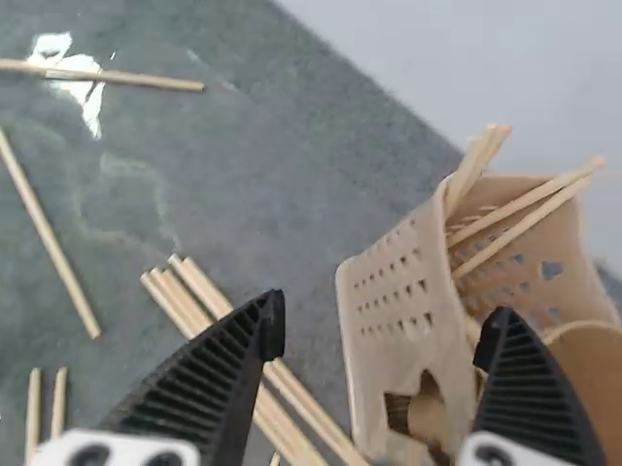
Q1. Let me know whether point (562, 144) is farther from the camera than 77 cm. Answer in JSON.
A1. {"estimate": false}

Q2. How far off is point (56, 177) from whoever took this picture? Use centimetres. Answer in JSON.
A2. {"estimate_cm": 30.7}

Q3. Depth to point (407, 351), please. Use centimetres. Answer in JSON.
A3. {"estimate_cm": 22.6}

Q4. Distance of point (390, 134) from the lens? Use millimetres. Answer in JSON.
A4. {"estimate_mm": 378}

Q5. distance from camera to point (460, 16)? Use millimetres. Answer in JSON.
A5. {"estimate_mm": 303}

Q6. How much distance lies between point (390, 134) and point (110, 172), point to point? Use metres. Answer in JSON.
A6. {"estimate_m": 0.224}

